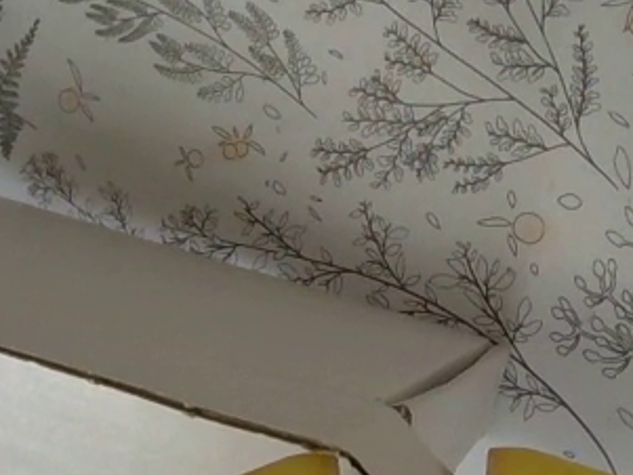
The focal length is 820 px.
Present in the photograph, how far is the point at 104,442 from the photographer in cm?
13.7

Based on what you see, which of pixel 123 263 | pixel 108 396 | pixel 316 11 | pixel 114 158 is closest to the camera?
pixel 108 396

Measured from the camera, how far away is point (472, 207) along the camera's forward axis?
0.235 metres

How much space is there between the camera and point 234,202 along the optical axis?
0.264 m

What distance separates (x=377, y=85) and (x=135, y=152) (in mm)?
86

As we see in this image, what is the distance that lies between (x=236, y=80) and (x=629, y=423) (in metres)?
0.155

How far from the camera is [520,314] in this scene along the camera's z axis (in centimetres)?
23.2

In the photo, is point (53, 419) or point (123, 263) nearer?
point (53, 419)

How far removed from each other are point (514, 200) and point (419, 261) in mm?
33

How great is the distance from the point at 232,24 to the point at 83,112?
6.3 centimetres

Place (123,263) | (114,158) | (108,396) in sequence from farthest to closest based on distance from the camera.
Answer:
(114,158)
(123,263)
(108,396)

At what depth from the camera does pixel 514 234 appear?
0.231 meters

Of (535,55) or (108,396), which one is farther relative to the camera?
(535,55)

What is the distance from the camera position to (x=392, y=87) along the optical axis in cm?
24.1

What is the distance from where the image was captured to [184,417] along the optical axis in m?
0.131

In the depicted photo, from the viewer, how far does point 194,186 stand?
0.270 meters

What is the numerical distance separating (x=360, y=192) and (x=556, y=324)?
6.9cm

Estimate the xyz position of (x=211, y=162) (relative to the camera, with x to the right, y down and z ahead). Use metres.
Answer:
(-0.033, -0.024, 0.266)

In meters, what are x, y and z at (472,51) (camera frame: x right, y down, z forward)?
(0.045, -0.054, 0.231)

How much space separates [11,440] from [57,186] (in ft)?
0.528

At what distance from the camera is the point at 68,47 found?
284 mm

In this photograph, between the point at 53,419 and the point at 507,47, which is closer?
the point at 53,419

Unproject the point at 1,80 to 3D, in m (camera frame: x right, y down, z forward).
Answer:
(-0.110, -0.055, 0.296)
